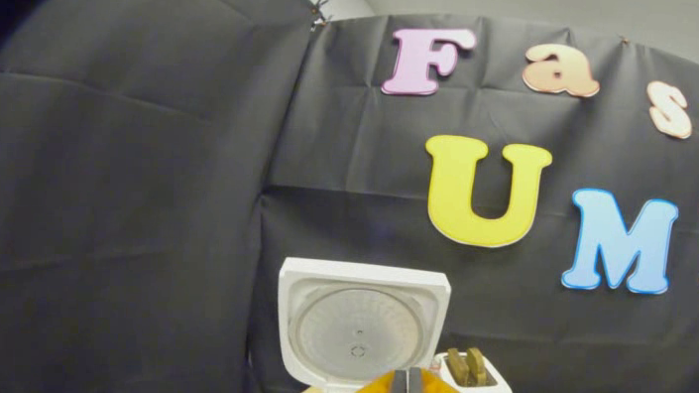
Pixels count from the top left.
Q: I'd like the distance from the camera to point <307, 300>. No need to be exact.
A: 17 inches
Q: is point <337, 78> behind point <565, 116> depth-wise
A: Yep
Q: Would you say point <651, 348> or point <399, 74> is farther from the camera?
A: Point <399, 74>
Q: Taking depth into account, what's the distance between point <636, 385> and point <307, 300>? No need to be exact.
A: 40 inches
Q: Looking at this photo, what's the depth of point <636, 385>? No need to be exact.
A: 19 inches
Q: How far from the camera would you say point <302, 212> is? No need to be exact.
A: 40 inches
